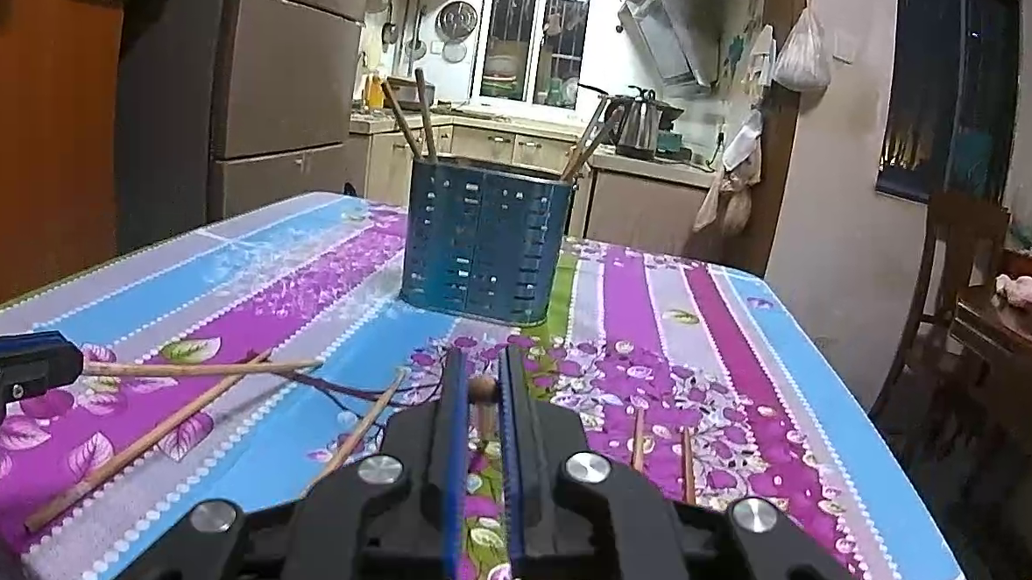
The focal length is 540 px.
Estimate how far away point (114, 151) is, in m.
1.027
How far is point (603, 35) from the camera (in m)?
3.537
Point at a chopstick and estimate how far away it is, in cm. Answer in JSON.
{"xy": [182, 413], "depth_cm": 28.7}
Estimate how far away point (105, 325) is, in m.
0.369
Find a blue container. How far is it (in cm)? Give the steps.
Pixel: (484, 239)
Endpoints: (468, 314), (495, 163)
Span in the image = √((495 - 468)² + (314 - 163)²) = 153 px
Actual span ≈ 14.5 cm
Distance = focal length · actual span / span in the image = 540 · 14.5 / 153 = 51.2 cm
